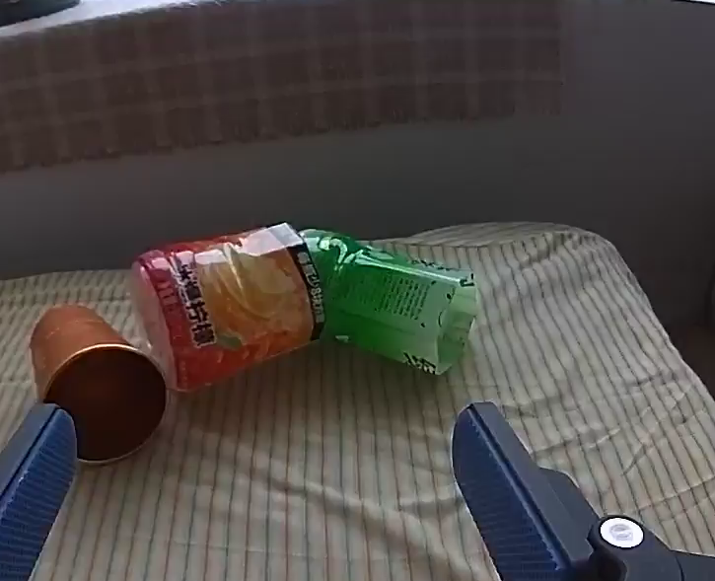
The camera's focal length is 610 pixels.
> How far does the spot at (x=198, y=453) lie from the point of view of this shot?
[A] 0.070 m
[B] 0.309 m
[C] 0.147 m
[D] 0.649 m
[B]
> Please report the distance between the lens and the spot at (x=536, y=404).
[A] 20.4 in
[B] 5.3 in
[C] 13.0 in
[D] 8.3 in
[C]
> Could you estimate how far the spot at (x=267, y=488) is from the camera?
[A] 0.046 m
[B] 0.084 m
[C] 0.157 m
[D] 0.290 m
[D]
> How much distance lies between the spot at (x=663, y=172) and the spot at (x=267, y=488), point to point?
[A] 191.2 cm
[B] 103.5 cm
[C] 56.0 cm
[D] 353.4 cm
[C]
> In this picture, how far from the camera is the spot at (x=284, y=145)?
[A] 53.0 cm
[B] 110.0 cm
[A]
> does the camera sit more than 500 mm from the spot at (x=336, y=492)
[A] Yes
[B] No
[B]
